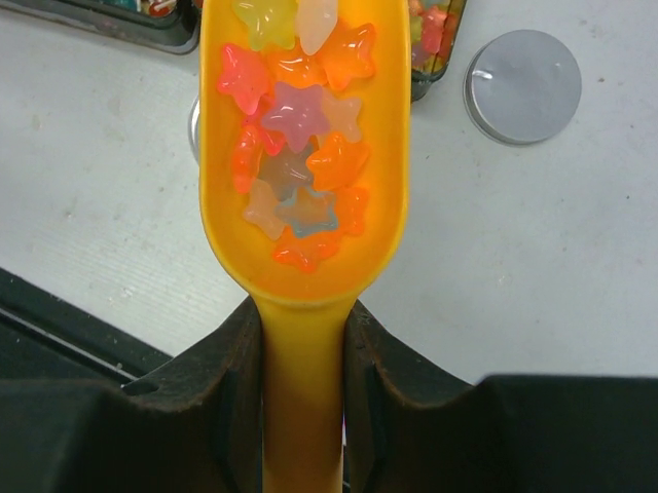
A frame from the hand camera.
Q1. Estimate the real-world distance between the spot at column 119, row 331 and the spot at column 537, row 198. Give it in mm.
A1. 329 mm.

Q2. The spot at column 246, row 92 to the spot at column 435, row 263, how far, in mm?
A2. 248 mm.

Q3. Checking: how far is the spot at column 83, row 113 from my camera right now, in mm?
A3. 320 mm.

Q4. From where the camera stands, is the spot at column 119, row 331 or the spot at column 246, row 92 closer?
A4. The spot at column 246, row 92.

